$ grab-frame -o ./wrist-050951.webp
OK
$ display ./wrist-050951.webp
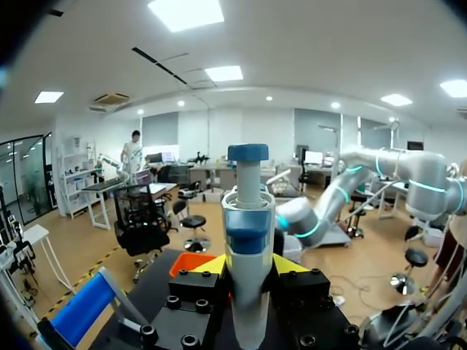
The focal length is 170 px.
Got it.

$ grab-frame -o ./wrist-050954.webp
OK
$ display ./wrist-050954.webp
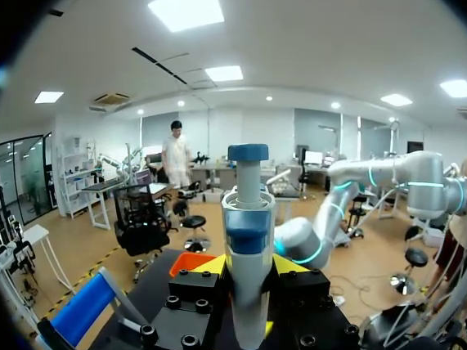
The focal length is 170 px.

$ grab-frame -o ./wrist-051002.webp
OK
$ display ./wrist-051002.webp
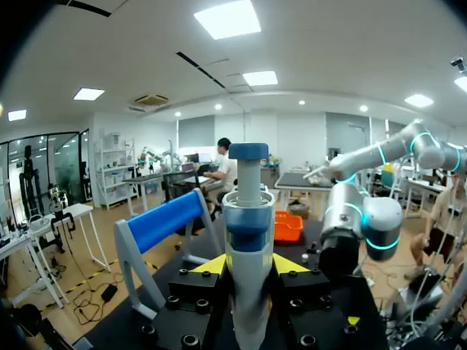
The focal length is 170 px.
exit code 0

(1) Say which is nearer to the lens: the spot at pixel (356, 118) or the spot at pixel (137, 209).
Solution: The nearer one is the spot at pixel (137, 209).
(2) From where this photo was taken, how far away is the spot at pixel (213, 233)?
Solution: 1.7 ft.
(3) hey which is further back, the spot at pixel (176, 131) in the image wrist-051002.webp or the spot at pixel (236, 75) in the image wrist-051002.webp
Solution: The more distant is the spot at pixel (176, 131) in the image wrist-051002.webp.
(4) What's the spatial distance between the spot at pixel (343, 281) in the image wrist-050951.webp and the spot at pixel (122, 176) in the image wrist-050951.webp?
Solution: Somewhere around 10.9 ft.
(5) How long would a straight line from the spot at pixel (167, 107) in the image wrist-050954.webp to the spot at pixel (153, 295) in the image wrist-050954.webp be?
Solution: Straight line: 16.8 ft.
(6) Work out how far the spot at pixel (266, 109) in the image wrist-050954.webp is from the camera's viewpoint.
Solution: Its depth is about 16.2 ft.
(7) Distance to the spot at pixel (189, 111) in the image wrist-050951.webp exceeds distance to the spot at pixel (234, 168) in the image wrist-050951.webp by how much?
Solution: Something like 4.4 ft.
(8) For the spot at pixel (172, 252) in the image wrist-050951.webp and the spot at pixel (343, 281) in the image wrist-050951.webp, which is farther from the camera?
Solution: My answer is the spot at pixel (343, 281) in the image wrist-050951.webp.
